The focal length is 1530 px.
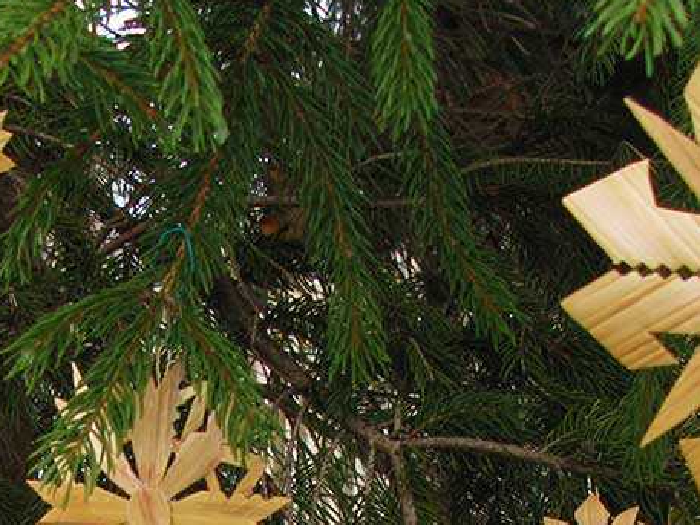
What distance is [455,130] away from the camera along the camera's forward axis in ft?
3.02

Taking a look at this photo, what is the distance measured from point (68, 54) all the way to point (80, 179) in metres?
0.21

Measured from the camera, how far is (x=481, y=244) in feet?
2.63

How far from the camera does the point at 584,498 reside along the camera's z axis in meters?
0.75

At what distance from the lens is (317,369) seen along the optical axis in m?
0.82

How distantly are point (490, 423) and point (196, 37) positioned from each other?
35cm

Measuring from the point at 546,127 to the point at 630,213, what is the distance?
1.42ft

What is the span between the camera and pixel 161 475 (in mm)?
634

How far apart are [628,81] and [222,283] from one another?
0.26m

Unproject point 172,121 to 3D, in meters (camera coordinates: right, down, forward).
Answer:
(-0.08, -0.06, 0.70)

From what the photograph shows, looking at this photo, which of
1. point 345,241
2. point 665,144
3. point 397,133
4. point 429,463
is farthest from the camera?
point 429,463

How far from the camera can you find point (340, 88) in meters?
0.64

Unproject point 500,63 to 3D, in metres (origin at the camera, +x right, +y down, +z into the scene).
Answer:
(0.10, -0.13, 0.99)

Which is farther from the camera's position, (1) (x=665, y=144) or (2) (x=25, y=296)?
(2) (x=25, y=296)

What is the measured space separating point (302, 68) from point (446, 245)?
0.10 m

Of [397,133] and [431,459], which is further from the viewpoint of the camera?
[431,459]

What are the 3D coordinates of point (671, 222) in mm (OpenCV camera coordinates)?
(96, -12, 455)

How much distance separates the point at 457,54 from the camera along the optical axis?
3.06ft

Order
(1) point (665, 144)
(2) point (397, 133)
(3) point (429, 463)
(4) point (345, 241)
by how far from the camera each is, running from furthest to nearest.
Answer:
(3) point (429, 463) > (4) point (345, 241) > (2) point (397, 133) > (1) point (665, 144)

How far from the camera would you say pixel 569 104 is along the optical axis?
2.90 feet

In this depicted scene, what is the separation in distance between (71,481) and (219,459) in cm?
10

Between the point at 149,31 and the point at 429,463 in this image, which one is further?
the point at 429,463

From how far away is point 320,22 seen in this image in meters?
0.65
